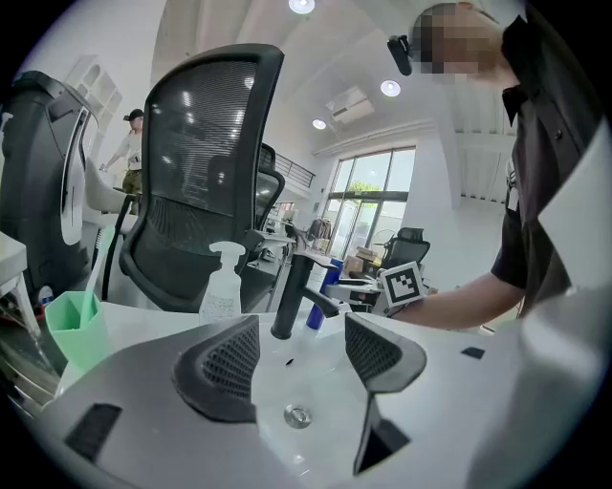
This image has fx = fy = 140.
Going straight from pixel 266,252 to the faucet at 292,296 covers 2.36 metres.
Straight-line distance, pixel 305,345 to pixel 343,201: 5.72 metres.
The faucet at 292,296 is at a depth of 0.25 metres.
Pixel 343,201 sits 5.41 metres from the camera.
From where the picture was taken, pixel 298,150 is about 5.66 metres away.
